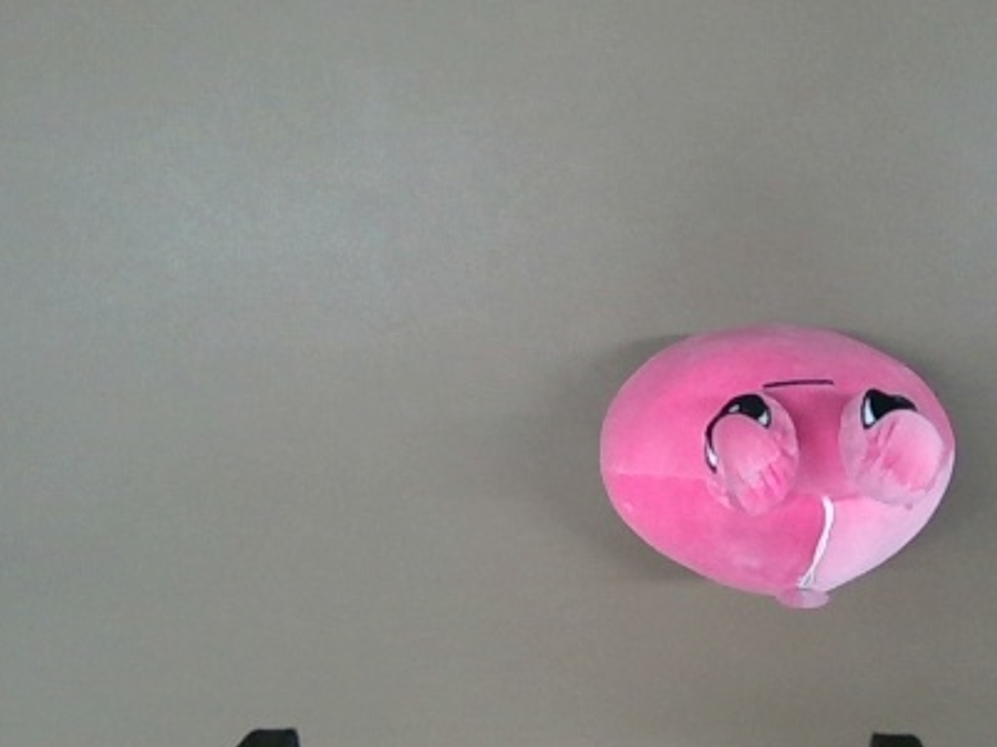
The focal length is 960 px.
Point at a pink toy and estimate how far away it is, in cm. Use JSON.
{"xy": [777, 455], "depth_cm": 42.4}
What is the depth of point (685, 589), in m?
0.626
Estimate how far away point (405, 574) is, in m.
0.624
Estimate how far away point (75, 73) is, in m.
0.573
